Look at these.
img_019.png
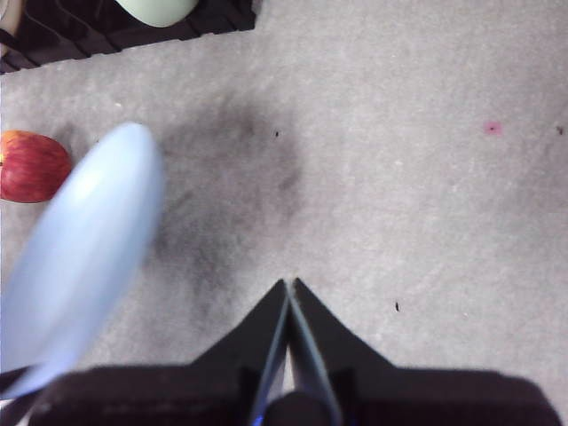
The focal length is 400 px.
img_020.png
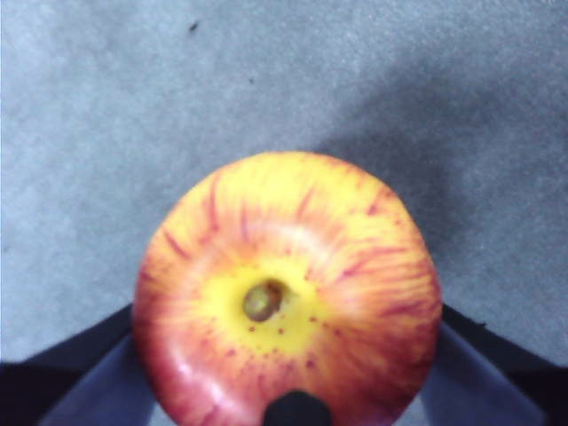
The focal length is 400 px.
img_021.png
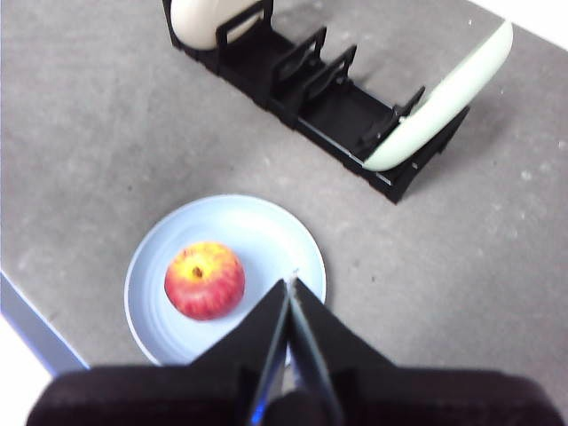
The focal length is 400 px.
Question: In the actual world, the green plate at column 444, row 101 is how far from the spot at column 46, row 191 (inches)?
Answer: Roughly 17.2 inches.

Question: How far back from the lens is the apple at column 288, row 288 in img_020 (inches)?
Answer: Roughly 3.3 inches.

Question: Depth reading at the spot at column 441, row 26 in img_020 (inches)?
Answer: Roughly 5.3 inches.

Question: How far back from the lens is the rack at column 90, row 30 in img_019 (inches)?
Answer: Roughly 16.1 inches.

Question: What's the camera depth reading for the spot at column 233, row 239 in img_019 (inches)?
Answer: Roughly 13.3 inches.

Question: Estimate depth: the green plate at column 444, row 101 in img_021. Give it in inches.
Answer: Roughly 13.7 inches.

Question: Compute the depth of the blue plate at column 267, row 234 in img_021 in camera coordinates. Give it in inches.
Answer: Roughly 18.0 inches.

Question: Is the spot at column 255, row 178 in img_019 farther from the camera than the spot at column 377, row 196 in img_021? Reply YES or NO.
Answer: NO.

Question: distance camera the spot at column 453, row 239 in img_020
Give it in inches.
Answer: Roughly 5.4 inches.

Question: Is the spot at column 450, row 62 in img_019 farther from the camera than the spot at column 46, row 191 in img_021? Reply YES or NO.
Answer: NO.

